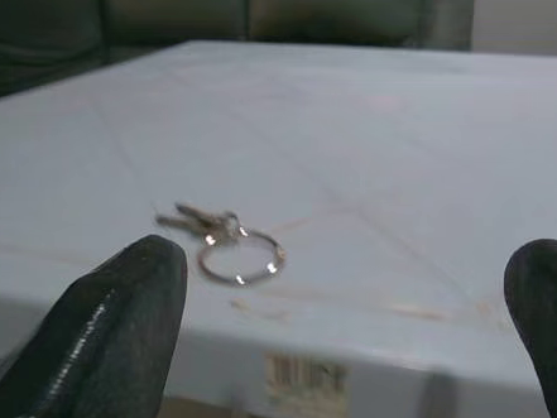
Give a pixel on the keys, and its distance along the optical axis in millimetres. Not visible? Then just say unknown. (221, 239), 265mm
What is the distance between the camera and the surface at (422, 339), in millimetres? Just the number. 193
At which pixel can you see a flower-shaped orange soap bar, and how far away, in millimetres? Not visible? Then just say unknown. unknown
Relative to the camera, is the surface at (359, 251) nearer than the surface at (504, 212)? yes
